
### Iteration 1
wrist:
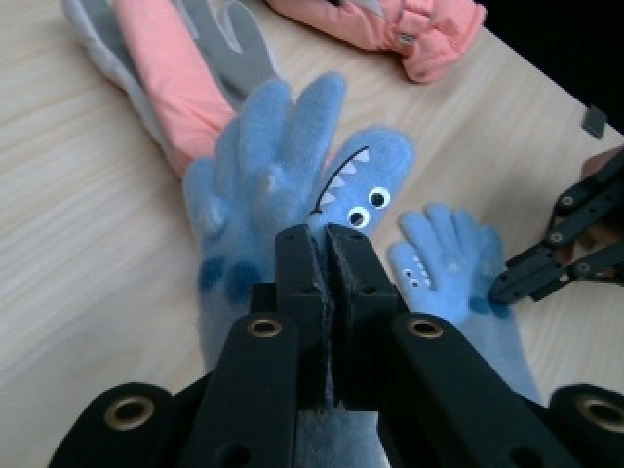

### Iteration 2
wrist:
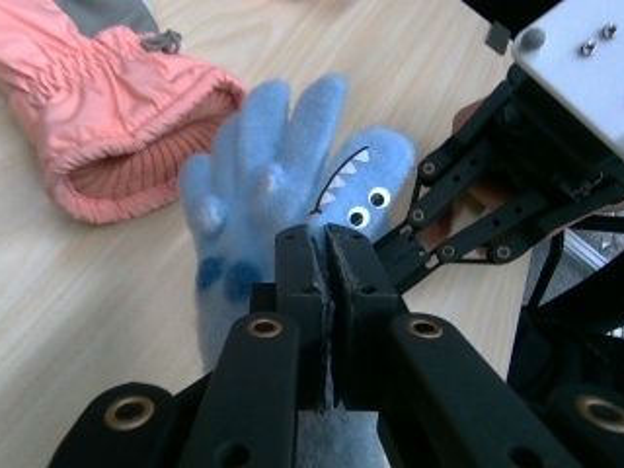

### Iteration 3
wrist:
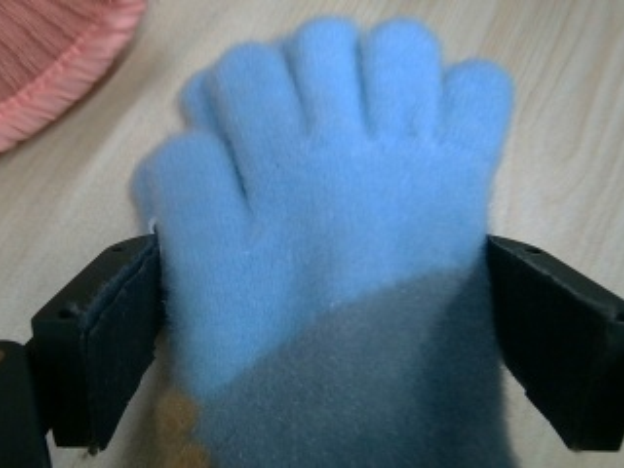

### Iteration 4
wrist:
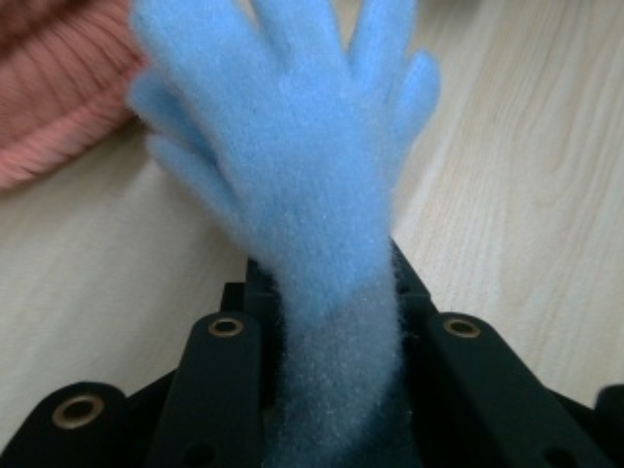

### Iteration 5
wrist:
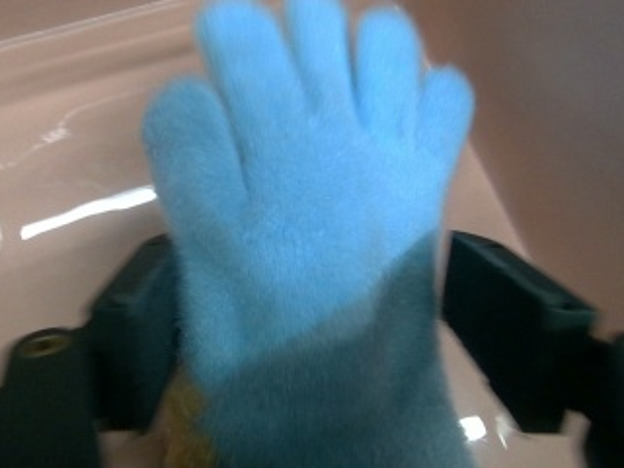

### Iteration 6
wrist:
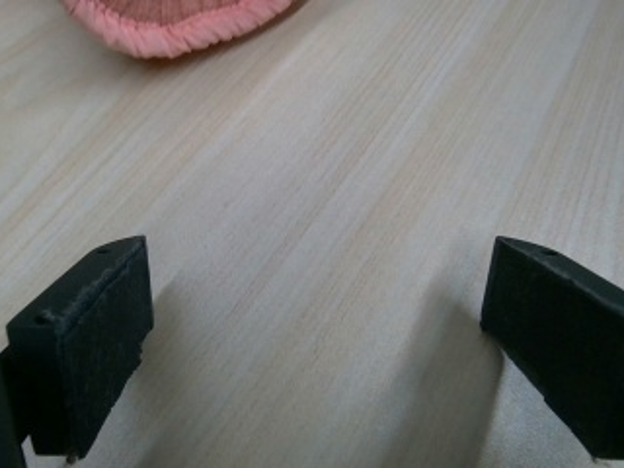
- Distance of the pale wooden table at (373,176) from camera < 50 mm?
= nope
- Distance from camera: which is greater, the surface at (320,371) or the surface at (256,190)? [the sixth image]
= surface at (256,190)
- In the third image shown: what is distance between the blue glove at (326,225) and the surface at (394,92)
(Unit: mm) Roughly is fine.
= 35
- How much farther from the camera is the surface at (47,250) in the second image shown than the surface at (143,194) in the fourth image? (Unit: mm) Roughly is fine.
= 46
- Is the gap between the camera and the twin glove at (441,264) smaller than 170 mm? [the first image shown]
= nope
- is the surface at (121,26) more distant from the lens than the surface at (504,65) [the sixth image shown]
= nope
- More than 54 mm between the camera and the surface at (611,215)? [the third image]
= yep
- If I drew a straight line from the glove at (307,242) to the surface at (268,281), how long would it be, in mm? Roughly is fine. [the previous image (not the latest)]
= 12
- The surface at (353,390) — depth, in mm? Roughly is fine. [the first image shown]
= 80
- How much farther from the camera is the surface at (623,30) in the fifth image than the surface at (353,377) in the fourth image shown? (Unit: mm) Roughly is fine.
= 104
